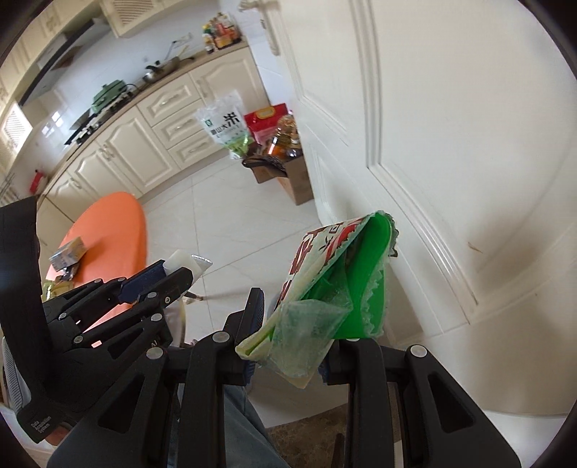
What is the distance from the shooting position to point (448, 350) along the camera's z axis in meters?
0.218

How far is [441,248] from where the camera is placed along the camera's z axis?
19.6 centimetres

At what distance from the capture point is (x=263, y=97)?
51.29 inches

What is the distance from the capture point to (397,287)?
1.215 feet

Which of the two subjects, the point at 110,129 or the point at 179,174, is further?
the point at 179,174

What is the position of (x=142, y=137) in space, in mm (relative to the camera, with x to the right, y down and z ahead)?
(-973, -691, 1202)

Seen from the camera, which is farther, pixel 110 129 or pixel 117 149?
pixel 117 149

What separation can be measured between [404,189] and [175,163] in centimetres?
164.7

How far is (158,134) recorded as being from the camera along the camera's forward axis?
1.245 m

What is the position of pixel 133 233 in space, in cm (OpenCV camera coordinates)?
(-24.7, -0.6, 30.8)

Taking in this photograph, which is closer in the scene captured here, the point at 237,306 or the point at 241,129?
the point at 237,306

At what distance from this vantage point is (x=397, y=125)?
187 millimetres

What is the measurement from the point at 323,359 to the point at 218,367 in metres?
0.039

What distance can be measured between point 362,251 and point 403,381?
55 mm

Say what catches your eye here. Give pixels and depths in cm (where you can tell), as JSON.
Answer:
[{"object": "door", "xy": [450, 144], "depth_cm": 13.0}, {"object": "carton", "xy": [69, 252]}]

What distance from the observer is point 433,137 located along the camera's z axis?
14.6 cm

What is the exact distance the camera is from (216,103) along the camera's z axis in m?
1.173
